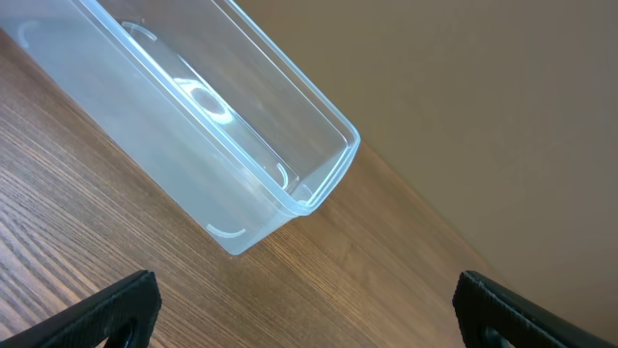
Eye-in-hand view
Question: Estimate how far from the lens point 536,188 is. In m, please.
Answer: 0.585 m from the camera.

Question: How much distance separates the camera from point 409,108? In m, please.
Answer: It's about 0.584 m away.

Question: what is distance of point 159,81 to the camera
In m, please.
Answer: The camera is 0.205 m from point 159,81.

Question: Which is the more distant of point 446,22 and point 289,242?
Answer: Point 446,22 is more distant.

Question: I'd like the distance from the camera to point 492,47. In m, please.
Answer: Around 0.501 m.

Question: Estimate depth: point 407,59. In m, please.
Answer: Somewhere near 0.545 m.

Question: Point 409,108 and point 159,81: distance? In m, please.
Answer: Around 0.478 m.

